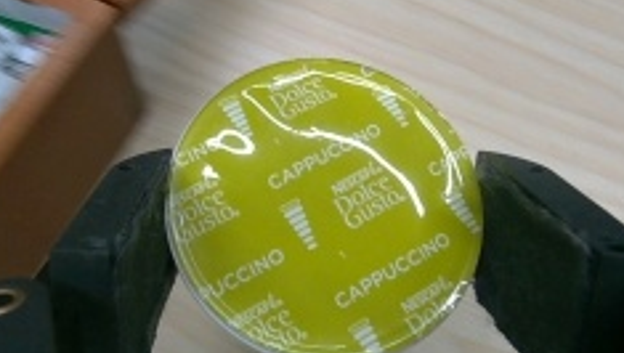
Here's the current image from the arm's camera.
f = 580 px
Input: How much farther into the scene does the spot at (x=378, y=54) lie than the spot at (x=83, y=27)?
Output: 7 centimetres.
Input: I want to know how far the spot at (x=269, y=168) is from the camera.
Output: 9 centimetres.
Input: From this vantage point, how far off is the spot at (x=256, y=314)?
Output: 8 centimetres.
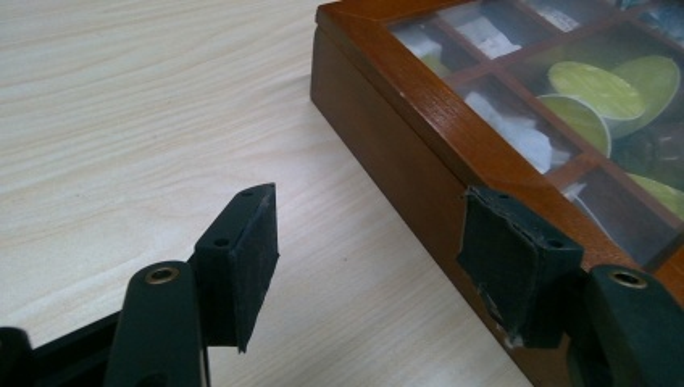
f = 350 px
Input: I want to know how far the spot at (x=266, y=81) is from the camera.
Output: 23 centimetres.
Input: From this vantage point, how far off is the spot at (x=284, y=87)?
Output: 22 centimetres.
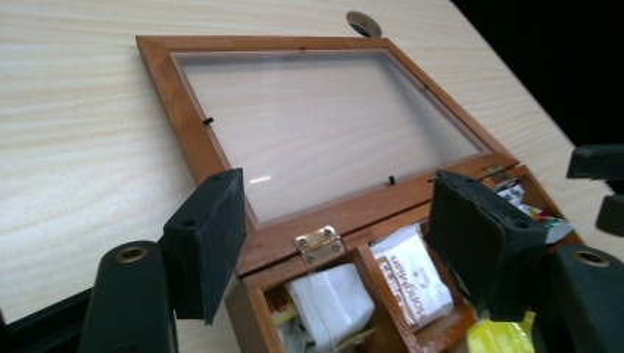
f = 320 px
Input: I want to know how far the spot at (x=492, y=178) is from the camera.
Output: 25 centimetres.
Input: From this vantage point, how far off is the spot at (x=168, y=124)?
Output: 22 centimetres.
